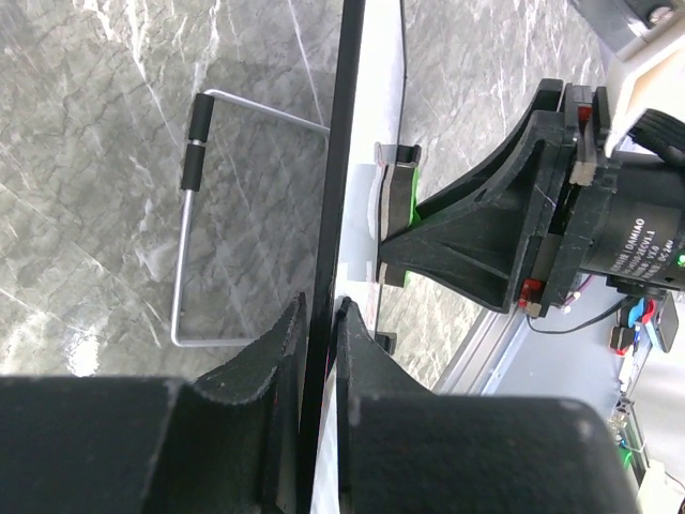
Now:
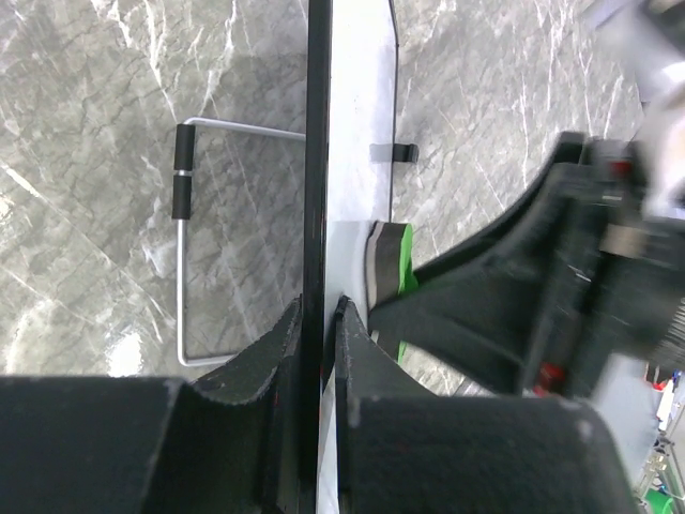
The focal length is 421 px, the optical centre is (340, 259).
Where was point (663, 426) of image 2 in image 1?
[624, 388]
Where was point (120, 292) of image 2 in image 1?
[115, 300]
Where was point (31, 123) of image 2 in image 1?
[9, 126]
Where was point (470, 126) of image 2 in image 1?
[452, 112]
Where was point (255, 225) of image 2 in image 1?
[248, 222]
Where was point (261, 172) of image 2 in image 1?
[253, 168]
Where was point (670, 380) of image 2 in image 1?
[631, 346]
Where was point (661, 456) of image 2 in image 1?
[623, 415]
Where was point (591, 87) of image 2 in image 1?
[562, 69]
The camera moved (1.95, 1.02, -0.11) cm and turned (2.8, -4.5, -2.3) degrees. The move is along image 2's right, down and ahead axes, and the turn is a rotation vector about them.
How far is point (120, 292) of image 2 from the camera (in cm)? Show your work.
Same point in image 1: (115, 300)
Lens distortion: small
With the camera's turn undone = (115, 300) rotated by (-2.8, 4.5, 2.3) degrees = (153, 311)
Disparity in x = 153 - 120 = 33 px
Pixels from centre = 153 - 340 = -187 px
Depth = (focal length · move right - pixels from centre · move ahead) / disparity = (421 · 1.95 - (-187) · (-0.11)) / 33 = (820.95 - 20.57) / 33 = 800.38 / 33 = 24.3 cm
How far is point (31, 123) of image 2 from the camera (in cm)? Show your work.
Same point in image 1: (9, 126)
Lens distortion: small
With the camera's turn undone = (9, 126) rotated by (-2.8, 4.5, 2.3) degrees = (68, 143)
Disparity in x = 68 - 31 = 37 px
Pixels from centre = 68 - 340 = -272 px
Depth = (focal length · move right - pixels from centre · move ahead) / disparity = (421 · 1.95 - (-272) · (-0.11)) / 37 = (820.95 - 29.92) / 37 = 791.03 / 37 = 21.4 cm
